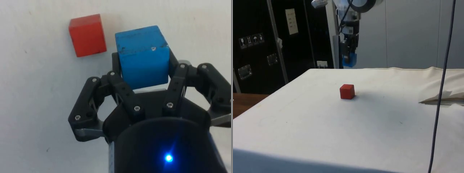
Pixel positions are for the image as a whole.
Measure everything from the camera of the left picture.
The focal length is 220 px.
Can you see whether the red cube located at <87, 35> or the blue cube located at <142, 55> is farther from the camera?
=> the red cube
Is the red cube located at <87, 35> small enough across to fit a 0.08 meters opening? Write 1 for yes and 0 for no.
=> 1
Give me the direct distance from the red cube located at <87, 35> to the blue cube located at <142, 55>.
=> roughly 16 centimeters
